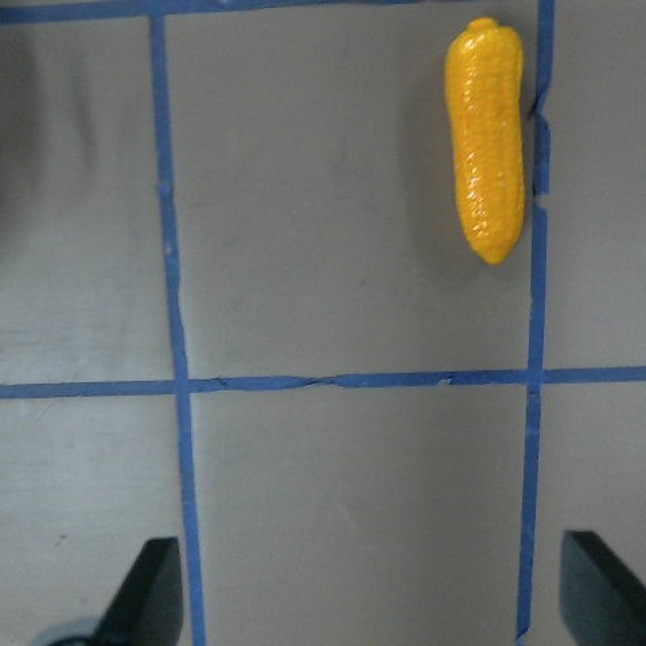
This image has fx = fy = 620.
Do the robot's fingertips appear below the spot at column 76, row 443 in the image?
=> yes
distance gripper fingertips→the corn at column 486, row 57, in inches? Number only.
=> 11.3
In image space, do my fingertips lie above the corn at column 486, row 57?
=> no
